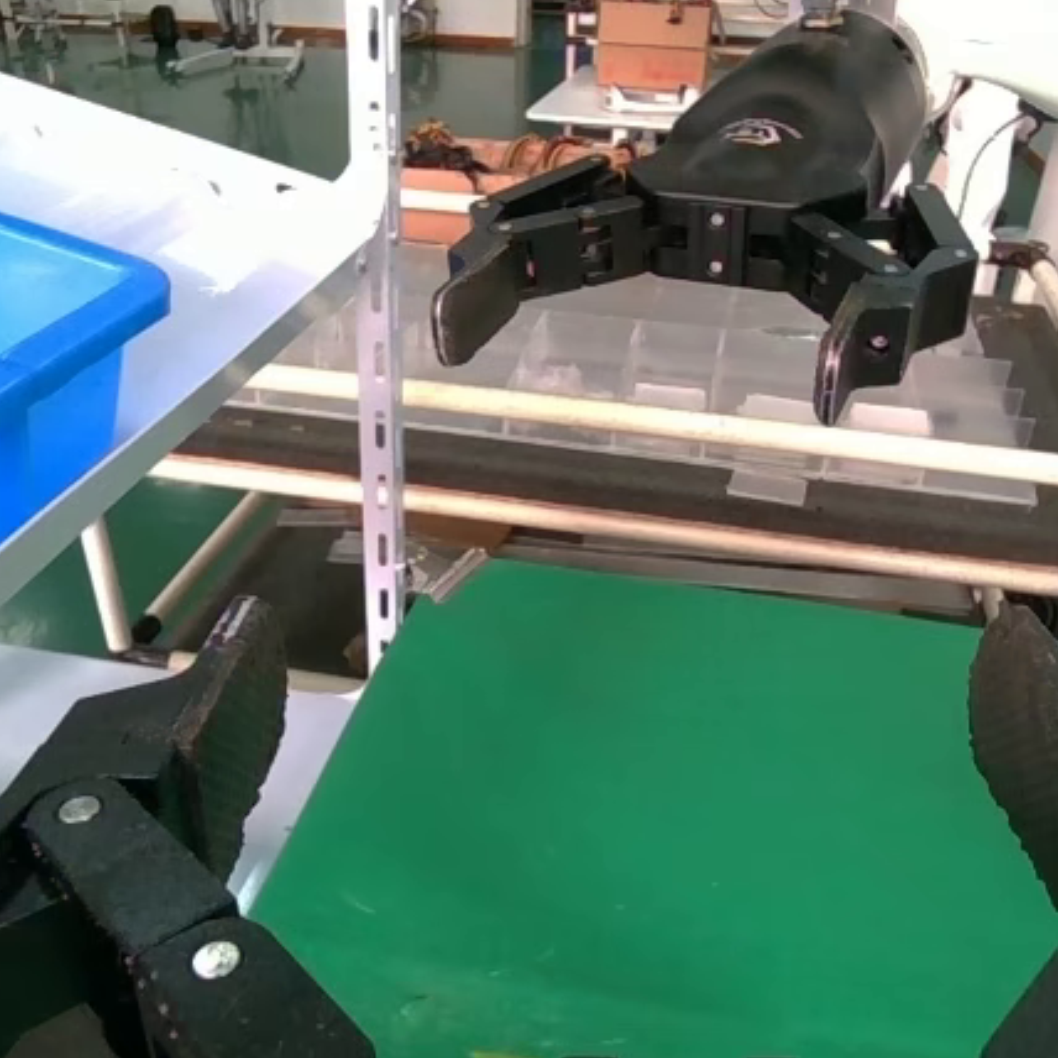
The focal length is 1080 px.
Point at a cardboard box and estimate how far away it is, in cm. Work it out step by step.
Position in the image: (648, 33)
Opposite edges: (596, 42), (708, 47)
Size in pixels = sqrt((708 - 596)**2 + (47 - 42)**2) = 112 px
Real size ~ 30.6 cm
Distance from the camera = focal length * real size / size in pixels = 1080 * 30.6 / 112 = 295.1 cm
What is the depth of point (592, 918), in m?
0.565
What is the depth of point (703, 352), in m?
1.247
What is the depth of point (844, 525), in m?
0.997
